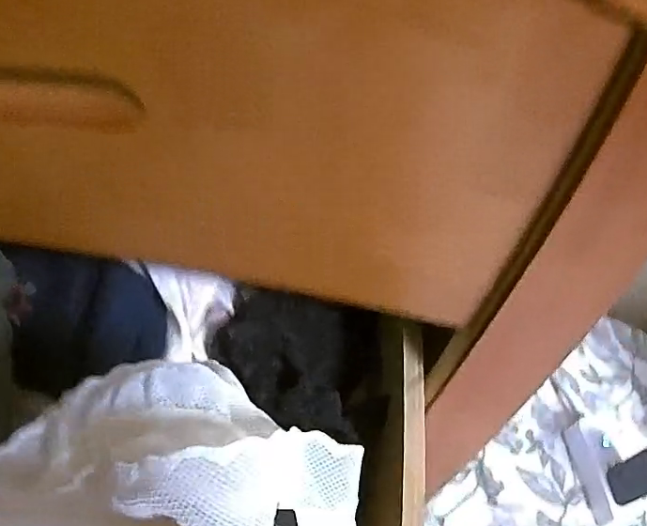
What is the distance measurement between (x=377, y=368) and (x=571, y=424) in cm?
37.8

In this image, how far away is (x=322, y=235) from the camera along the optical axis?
0.217 metres

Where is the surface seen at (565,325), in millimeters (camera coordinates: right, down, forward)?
(103, 22, 228)

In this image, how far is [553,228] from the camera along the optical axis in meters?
0.196

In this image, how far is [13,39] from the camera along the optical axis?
0.525 ft

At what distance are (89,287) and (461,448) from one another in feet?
0.711

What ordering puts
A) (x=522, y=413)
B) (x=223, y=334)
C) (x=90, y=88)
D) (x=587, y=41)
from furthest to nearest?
(x=522, y=413), (x=223, y=334), (x=90, y=88), (x=587, y=41)

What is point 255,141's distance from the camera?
190mm

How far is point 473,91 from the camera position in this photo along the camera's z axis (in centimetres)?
17.1

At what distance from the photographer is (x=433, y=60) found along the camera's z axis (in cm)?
16.5

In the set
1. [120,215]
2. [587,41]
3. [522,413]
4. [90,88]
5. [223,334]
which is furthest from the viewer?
[522,413]

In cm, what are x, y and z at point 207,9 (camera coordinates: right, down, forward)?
(-3.1, -7.6, 15.7)

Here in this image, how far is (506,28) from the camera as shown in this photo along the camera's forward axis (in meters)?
0.154

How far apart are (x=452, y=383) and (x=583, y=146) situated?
0.130 m

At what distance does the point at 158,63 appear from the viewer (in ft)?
0.556

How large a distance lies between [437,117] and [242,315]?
0.135 meters

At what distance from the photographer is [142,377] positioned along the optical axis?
138 millimetres

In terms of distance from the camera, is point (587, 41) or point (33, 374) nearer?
point (587, 41)

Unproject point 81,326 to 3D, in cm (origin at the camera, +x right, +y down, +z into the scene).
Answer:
(-12.2, 3.0, 27.2)

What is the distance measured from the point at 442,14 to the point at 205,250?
12.8 cm

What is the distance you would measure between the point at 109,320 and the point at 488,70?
7.93 inches

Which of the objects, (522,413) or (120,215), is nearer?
(120,215)

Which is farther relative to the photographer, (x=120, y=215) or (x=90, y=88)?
(x=120, y=215)
